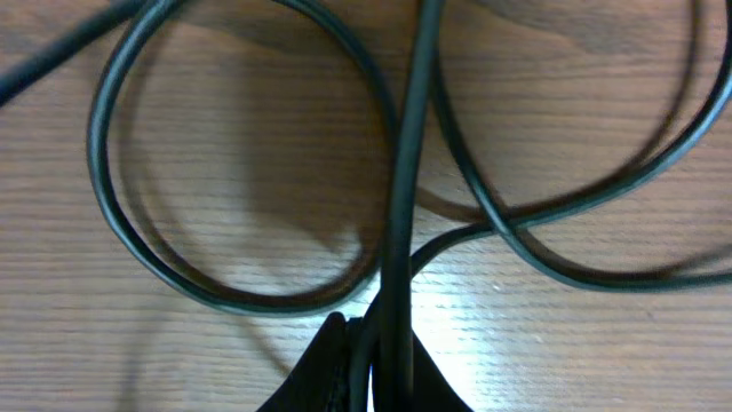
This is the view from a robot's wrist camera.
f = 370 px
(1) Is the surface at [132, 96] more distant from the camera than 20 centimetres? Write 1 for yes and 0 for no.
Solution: 0
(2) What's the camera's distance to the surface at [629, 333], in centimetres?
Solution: Its depth is about 12.9 centimetres.
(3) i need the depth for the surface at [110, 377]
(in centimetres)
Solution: Somewhere near 13.0 centimetres.
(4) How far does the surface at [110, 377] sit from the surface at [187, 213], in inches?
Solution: Straight line: 2.8 inches.
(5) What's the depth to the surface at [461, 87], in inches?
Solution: About 4.2 inches.
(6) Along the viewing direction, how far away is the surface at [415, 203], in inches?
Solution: It's 4.5 inches away.
